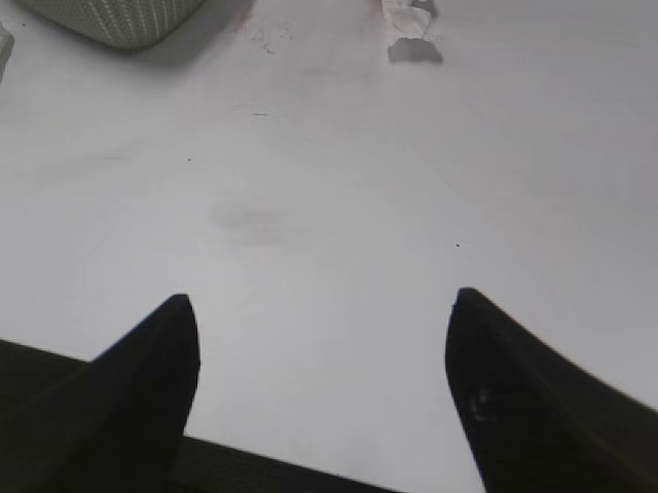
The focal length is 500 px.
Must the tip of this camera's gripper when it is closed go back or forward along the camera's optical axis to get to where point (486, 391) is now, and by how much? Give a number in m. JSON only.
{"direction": "back", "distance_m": 0.022}

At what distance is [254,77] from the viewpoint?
0.392 meters

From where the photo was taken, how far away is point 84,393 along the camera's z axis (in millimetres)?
78

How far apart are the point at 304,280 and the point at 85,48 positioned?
26.1 cm

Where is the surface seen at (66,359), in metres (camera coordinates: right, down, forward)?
(-0.150, 0.075, 0.289)

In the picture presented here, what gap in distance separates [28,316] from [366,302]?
0.658 feet

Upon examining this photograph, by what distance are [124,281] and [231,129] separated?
13.1 centimetres

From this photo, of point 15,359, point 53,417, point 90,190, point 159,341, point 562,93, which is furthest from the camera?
point 562,93

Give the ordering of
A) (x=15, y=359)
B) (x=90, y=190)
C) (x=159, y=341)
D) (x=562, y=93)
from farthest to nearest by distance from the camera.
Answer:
1. (x=562, y=93)
2. (x=90, y=190)
3. (x=15, y=359)
4. (x=159, y=341)

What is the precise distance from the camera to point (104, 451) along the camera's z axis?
7.3 cm

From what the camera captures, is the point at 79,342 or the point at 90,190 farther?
the point at 90,190

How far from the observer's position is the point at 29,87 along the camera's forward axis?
38.1 cm

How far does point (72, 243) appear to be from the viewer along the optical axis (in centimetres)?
32.2

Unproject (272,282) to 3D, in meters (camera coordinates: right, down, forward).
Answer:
(-0.036, 0.034, 0.314)

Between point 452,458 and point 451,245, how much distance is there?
0.415ft

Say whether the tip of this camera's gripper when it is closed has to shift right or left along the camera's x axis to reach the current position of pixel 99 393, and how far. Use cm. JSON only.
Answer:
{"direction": "left", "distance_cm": 3.5}

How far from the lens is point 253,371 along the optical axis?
11.34 inches

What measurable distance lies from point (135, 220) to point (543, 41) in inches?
13.72

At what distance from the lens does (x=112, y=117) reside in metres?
0.370

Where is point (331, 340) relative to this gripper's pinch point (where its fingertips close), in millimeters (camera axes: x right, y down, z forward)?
(1, 41, 177)

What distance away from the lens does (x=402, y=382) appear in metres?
0.288

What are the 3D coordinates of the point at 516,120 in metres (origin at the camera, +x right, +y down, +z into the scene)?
(0.139, -0.080, 0.380)

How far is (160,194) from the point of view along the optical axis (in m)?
0.341

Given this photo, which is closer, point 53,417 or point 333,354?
point 53,417

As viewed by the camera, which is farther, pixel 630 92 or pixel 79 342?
pixel 630 92

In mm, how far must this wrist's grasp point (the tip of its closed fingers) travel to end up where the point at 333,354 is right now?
180

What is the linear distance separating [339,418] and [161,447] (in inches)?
7.65
